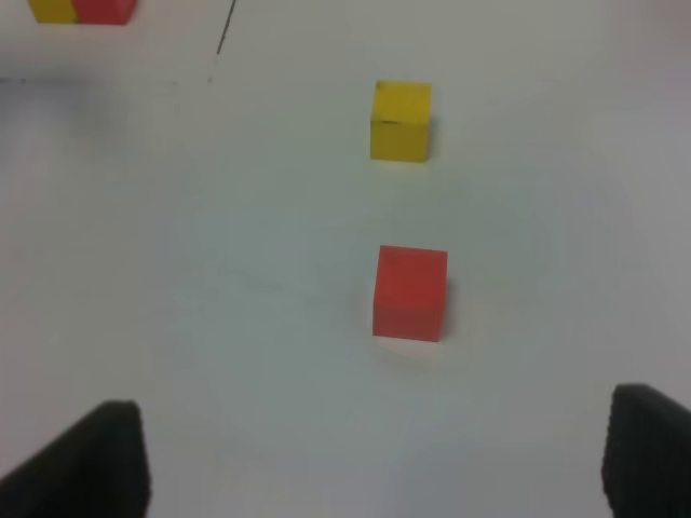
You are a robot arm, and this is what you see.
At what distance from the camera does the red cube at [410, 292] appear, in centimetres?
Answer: 37.1
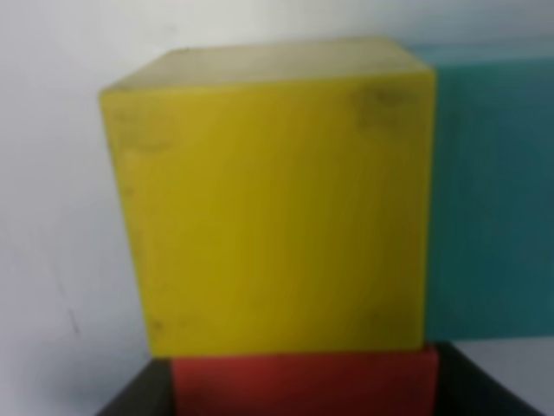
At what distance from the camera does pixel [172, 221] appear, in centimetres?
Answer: 7.1
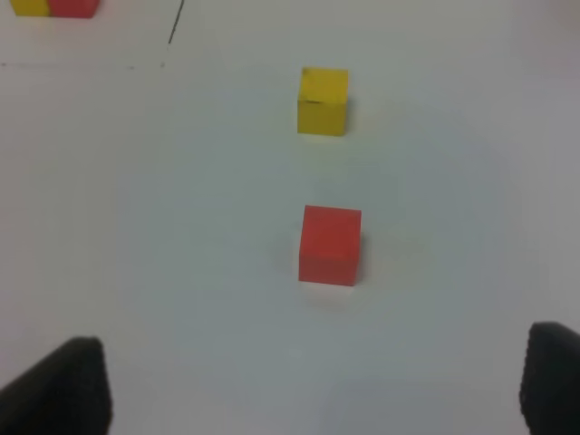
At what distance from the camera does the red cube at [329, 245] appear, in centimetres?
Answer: 37.1
